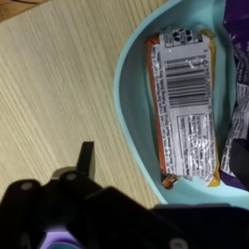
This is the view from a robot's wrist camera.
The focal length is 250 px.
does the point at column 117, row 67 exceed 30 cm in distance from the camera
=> nope
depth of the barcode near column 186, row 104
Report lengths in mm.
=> About 167 mm from the camera.
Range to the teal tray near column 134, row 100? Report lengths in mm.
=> About 190 mm from the camera.
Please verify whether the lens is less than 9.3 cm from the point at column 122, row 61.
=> nope
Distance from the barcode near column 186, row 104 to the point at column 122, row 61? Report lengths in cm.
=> 5.0 cm or so.
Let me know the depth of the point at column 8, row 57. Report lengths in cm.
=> Close to 21.0 cm.
